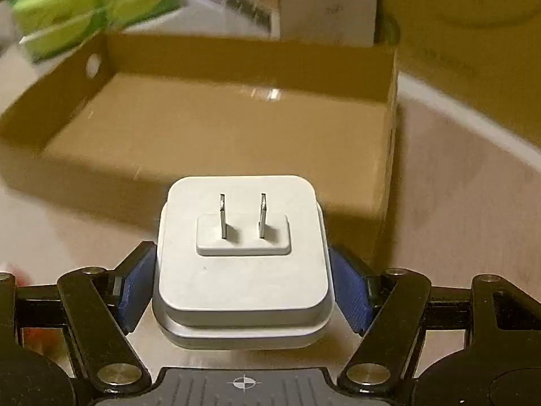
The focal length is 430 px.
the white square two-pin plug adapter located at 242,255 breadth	5.0 cm
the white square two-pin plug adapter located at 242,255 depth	12.2 cm
